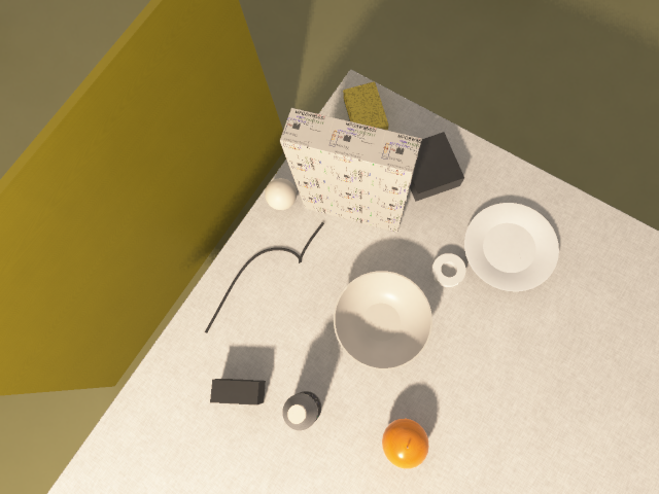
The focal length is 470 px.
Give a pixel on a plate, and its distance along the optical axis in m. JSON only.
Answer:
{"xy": [511, 247], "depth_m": 0.947}

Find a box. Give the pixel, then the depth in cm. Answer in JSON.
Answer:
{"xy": [350, 168], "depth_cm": 72.4}

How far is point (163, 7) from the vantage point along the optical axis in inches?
36.89

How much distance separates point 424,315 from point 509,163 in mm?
387

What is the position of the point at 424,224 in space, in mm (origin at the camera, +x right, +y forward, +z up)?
(200, 976, 46)

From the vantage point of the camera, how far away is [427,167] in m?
0.957

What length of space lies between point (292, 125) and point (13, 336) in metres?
0.861

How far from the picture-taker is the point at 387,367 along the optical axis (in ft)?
2.792

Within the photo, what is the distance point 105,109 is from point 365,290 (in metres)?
0.643

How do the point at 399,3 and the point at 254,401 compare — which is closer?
the point at 254,401

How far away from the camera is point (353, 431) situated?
2.906 feet

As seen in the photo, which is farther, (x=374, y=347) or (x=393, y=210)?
(x=374, y=347)

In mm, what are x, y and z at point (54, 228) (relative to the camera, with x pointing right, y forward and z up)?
(-594, 1004, 39)

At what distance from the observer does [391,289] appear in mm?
927

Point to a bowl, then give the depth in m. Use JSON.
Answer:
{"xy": [382, 320], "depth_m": 0.930}

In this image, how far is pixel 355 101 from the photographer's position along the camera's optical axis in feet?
3.334

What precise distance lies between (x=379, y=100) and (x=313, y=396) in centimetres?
63.0

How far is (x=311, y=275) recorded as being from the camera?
3.173ft

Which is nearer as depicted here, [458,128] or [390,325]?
[390,325]

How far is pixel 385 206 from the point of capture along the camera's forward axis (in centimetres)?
84.3
